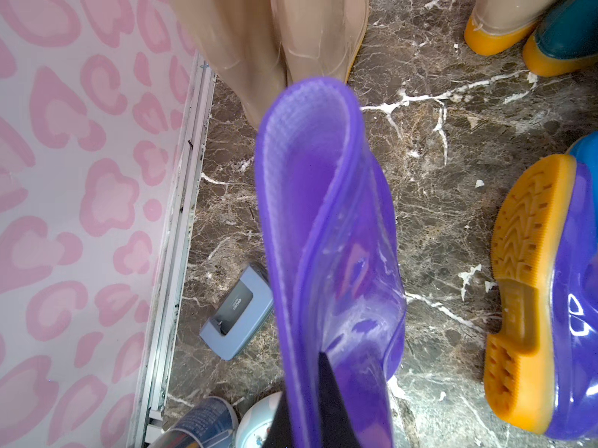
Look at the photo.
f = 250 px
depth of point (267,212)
about 6.9 cm
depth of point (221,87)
about 38.4 cm
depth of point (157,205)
about 40.6 cm
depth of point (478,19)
about 28.2 cm
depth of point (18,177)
about 24.5 cm
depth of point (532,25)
about 27.2 cm
